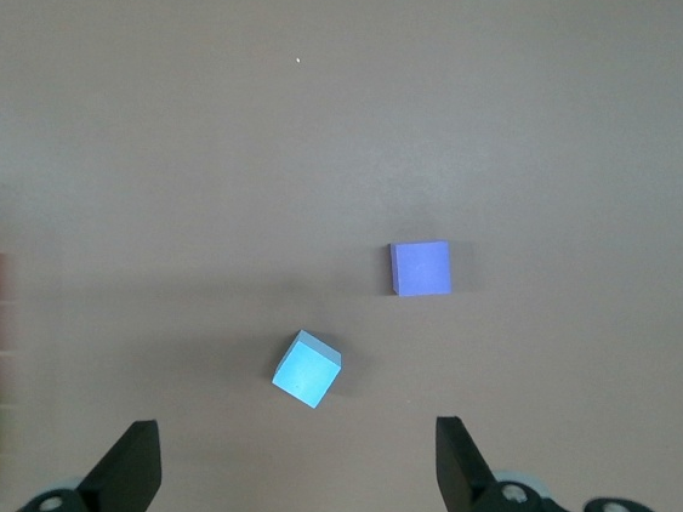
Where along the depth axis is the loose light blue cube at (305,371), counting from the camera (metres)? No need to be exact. 0.54 m
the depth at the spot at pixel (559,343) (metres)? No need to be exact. 0.61 m
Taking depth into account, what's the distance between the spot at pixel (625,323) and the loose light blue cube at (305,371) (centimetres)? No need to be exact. 41 cm
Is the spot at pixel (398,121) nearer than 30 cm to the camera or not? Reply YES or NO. NO
